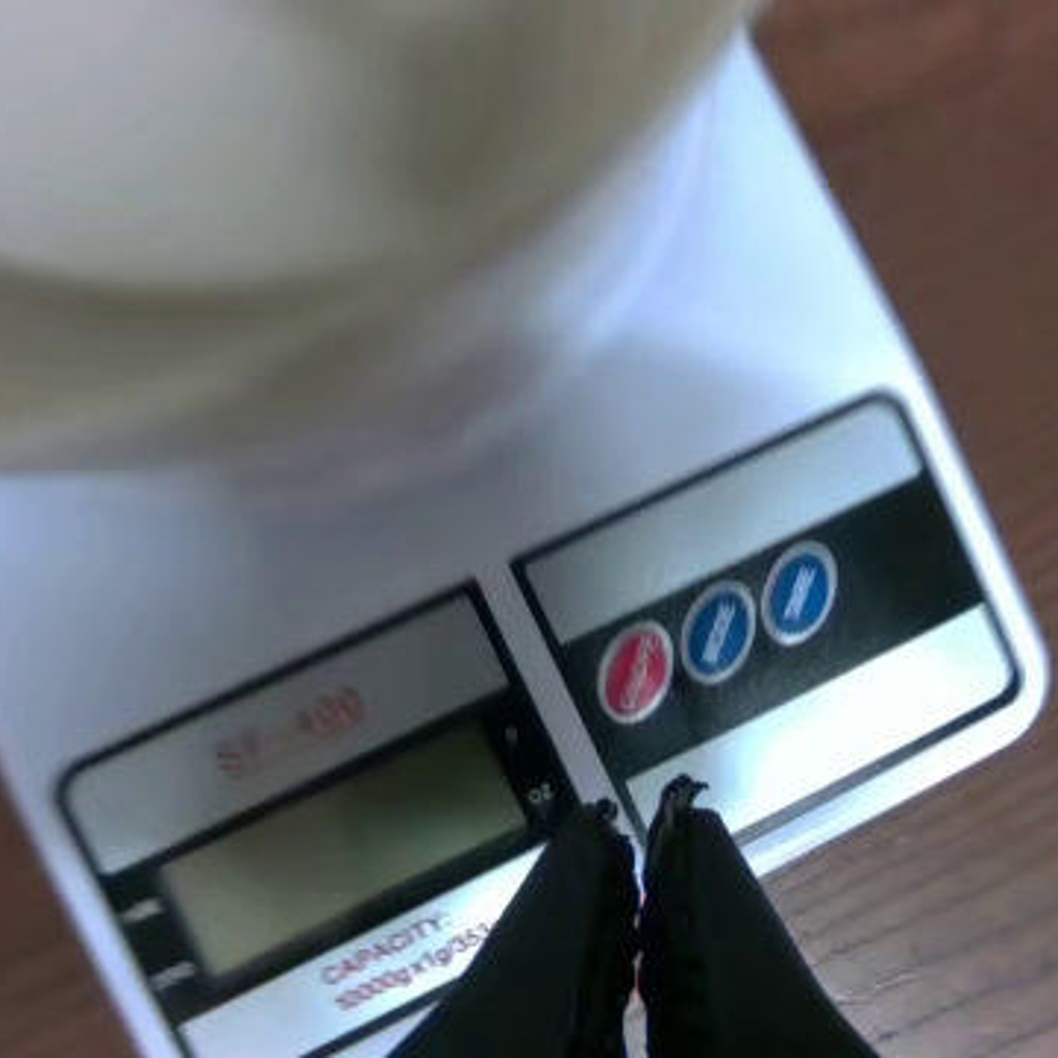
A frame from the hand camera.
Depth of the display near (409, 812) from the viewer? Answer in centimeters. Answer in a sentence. The distance between the lens and the display near (409, 812) is 14.2 cm.
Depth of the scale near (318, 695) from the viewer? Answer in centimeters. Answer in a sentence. The distance between the lens and the scale near (318, 695) is 14.1 cm.
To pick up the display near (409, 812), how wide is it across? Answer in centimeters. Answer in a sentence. The true width of the display near (409, 812) is 1.7 cm.
